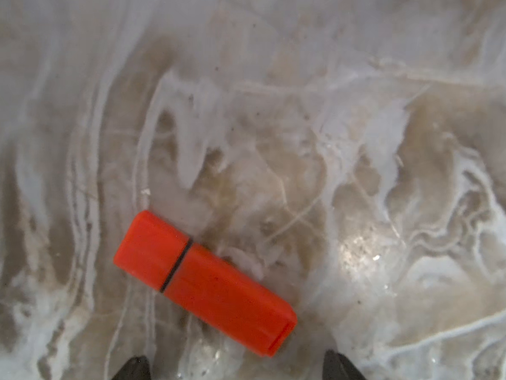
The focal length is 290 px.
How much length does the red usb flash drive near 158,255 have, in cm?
5.3 centimeters
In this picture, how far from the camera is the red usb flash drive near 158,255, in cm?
8.0 centimeters
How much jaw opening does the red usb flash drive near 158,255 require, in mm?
17 millimeters
